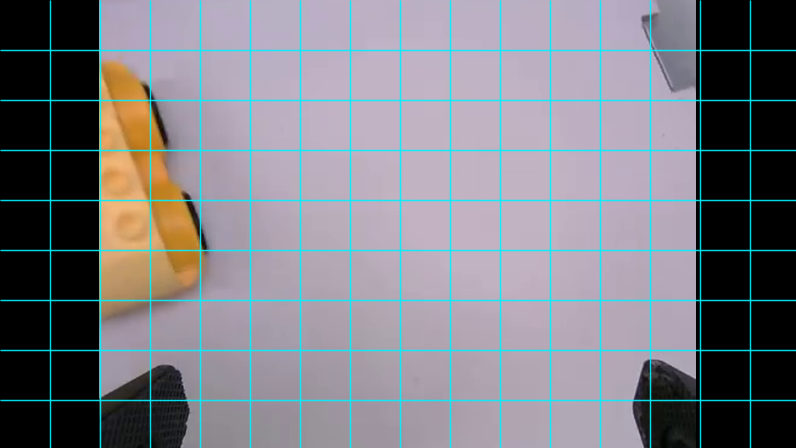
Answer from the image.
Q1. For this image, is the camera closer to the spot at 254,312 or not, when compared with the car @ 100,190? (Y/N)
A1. N

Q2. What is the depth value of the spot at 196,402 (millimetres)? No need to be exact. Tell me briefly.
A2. Estimated at 193 mm.

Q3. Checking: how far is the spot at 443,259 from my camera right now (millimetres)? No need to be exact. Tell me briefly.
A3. Somewhere near 251 mm.

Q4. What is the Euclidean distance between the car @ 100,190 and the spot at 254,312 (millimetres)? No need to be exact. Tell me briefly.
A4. approx 80 mm

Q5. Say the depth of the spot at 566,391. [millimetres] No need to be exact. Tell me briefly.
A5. Approximately 264 mm.

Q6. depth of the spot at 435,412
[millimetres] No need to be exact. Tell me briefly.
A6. The camera is 231 mm from the spot at 435,412.

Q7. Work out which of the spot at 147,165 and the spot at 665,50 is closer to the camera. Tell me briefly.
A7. It looks like the spot at 147,165 is nearer.

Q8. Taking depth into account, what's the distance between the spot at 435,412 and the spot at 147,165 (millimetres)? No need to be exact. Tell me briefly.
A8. Roughly 171 mm in a straight line.

